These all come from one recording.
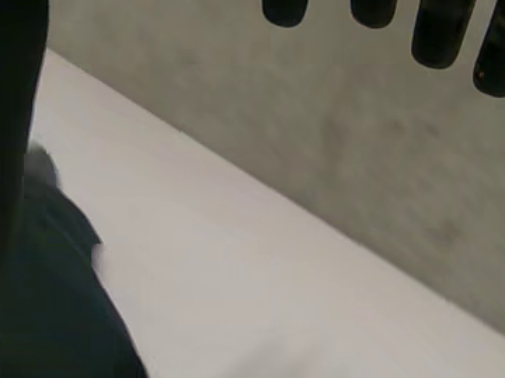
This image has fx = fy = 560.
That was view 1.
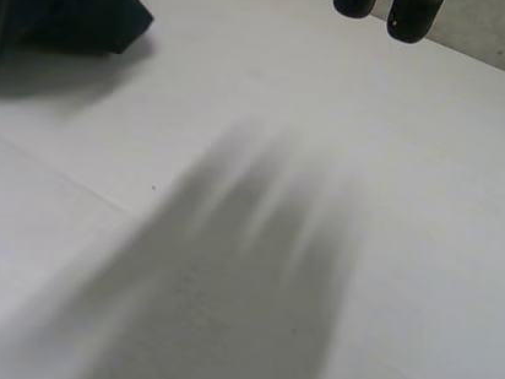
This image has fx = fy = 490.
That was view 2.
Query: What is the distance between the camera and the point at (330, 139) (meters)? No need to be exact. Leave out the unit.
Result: 0.47
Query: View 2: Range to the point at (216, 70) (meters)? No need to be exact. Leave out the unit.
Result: 0.48
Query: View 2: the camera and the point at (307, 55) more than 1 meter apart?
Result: No
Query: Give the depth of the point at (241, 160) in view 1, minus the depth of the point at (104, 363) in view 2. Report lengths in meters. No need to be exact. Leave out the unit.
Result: 0.47
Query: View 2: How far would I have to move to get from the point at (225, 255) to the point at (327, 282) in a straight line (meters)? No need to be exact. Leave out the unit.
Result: 0.08
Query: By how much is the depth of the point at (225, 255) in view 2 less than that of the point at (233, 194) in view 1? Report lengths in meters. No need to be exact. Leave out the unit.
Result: 0.33
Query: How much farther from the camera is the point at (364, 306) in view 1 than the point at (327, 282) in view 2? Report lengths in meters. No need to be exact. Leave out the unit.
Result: 0.21
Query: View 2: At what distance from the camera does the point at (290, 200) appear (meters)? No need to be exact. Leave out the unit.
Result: 0.41
